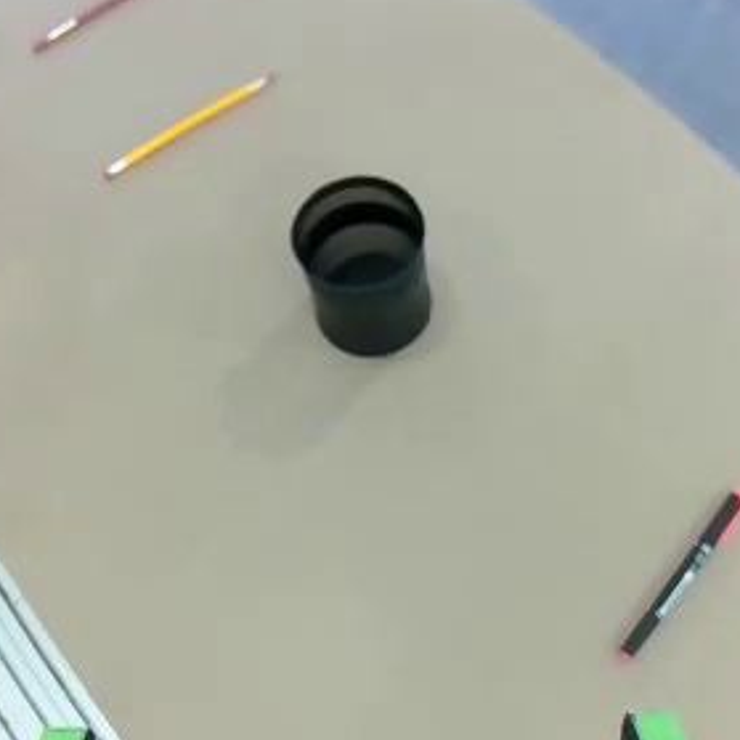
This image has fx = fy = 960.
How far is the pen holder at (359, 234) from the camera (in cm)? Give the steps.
Physical size ~ 12.0 cm
Edges: (352, 178), (370, 357)
Size in pixels = sqrt((370 - 352)**2 + (357 - 178)**2) = 180 px
Depth = focal length * physical size / size in pixels = 960 * 12.0 / 180 = 64.0 cm
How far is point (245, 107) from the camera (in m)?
0.738
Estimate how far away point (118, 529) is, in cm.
64.0
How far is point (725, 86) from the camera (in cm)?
178.1
